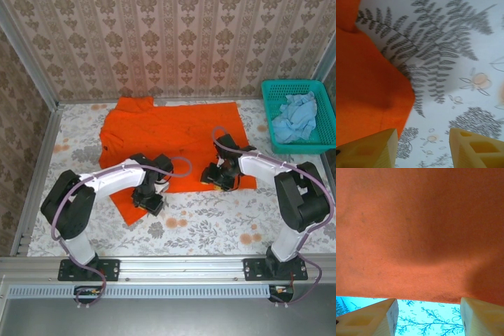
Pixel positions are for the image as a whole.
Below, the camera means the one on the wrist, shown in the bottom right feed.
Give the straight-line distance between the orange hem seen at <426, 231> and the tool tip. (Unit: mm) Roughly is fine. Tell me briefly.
Distance is 50 mm.
